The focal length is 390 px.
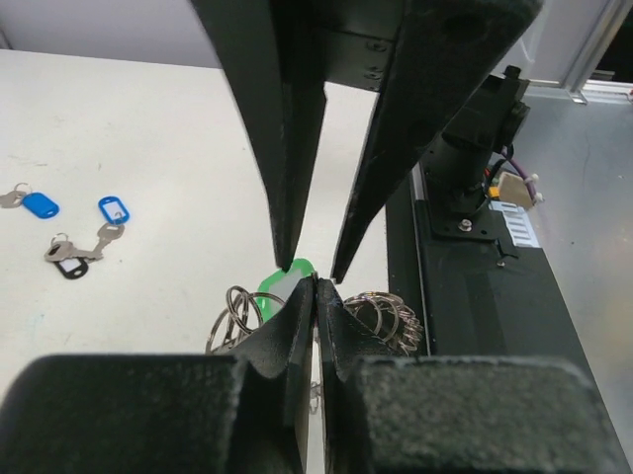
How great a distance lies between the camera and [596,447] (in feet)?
0.10

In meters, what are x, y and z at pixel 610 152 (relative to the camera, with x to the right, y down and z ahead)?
(0.412, -0.128, 0.542)

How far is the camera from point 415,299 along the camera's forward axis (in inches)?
14.60

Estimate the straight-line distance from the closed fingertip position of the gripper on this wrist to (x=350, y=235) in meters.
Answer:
0.03

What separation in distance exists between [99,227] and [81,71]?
0.37 metres

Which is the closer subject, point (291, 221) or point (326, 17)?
point (326, 17)

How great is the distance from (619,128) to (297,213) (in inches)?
25.99

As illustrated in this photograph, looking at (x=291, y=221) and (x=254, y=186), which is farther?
(x=254, y=186)

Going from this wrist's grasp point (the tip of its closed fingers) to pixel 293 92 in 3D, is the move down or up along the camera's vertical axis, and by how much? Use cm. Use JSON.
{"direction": "up", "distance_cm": 5.7}

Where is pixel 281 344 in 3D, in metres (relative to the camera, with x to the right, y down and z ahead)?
(-0.008, 0.023, 0.086)

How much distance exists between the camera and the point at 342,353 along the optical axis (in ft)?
0.26

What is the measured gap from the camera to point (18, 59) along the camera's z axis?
630 millimetres

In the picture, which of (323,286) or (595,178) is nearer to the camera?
(323,286)

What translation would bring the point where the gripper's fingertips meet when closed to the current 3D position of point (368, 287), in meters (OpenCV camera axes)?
(0.049, 0.026, 0.224)

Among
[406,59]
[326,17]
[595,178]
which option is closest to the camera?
[406,59]

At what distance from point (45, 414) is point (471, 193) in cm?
46.4

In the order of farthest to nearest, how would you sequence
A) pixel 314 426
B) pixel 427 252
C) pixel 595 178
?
pixel 595 178, pixel 427 252, pixel 314 426

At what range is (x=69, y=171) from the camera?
0.45 metres

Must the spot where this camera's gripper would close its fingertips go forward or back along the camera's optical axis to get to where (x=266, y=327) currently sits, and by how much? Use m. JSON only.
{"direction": "back", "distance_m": 0.052}

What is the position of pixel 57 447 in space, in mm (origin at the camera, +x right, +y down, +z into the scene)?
(-20, 16, 29)

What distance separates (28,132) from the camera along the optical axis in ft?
1.64

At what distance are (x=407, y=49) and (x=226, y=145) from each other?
0.46m

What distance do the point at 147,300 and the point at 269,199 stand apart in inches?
10.25

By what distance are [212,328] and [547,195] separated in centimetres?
42.0

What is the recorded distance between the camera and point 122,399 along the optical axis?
32 mm

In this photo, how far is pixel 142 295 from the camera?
1.142ft

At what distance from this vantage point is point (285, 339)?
8.9 centimetres
